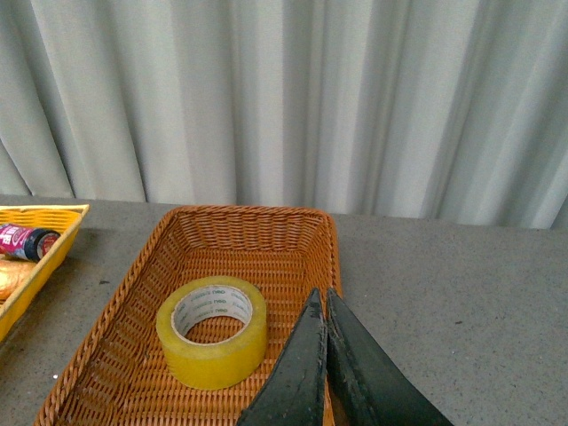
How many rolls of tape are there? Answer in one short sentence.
There is one roll of tape.

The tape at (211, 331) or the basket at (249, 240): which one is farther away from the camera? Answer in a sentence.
The basket is farther.

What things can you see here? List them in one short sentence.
I can see a brown basket, a roll of yellowish tape, part of a yellow container with items in it, a grey surface, a pale curtain and a dark gripper.

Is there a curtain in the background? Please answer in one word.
Yes

